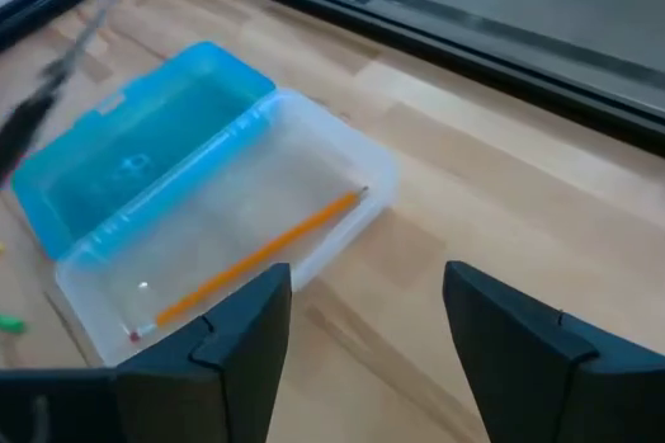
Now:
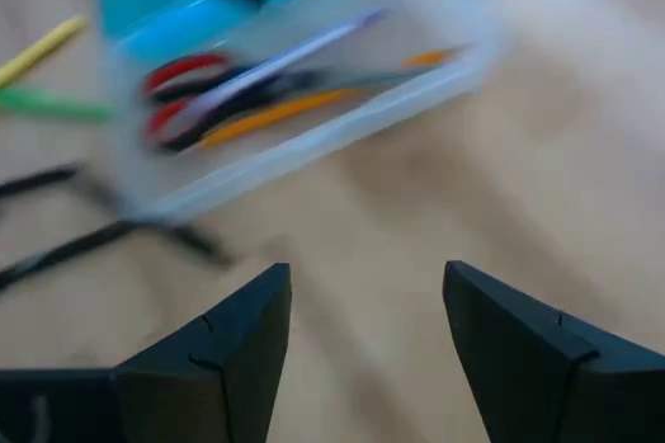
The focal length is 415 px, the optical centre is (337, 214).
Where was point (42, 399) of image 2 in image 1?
on the gripper
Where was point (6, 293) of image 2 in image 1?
out of view
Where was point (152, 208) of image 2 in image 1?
hidden
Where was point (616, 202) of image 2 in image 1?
hidden
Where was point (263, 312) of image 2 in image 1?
on the gripper
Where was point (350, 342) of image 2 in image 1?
out of view
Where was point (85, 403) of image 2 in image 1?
on the gripper
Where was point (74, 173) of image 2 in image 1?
out of view
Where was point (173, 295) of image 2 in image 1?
out of view
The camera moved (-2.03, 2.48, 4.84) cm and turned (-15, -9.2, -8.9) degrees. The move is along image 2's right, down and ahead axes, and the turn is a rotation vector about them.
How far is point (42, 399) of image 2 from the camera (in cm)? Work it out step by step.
Match in image 1: it moves with the camera, so can't triangulate
Estimated depth ≈ 3.3 cm
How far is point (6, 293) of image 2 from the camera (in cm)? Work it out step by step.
Match in image 1: out of view, so can't triangulate
Estimated depth ≈ 26.2 cm
